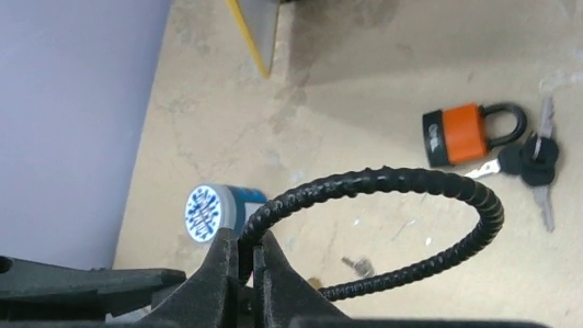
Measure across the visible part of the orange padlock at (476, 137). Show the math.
Actual size ~ 4.1 cm
Opposite edges: (470, 105), (481, 157)
Size in the image = sqrt((481 - 470)**2 + (157 - 105)**2) = 53 px
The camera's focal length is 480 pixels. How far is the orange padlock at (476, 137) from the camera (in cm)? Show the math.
Depth = focal length * actual size / size in the image = 480 * 4.1 / 53 = 37.1 cm
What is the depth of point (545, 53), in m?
0.34
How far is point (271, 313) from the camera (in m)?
0.08
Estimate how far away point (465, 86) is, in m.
0.38
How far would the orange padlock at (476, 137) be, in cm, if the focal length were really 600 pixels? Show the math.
Depth = focal length * actual size / size in the image = 600 * 4.1 / 53 = 46.4 cm
